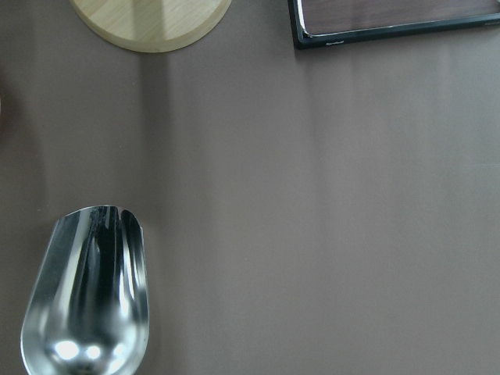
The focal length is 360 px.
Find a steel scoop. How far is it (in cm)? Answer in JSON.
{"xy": [86, 326], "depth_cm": 28.3}
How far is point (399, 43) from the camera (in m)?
0.322
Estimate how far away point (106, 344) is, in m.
0.286
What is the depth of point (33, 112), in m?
0.306
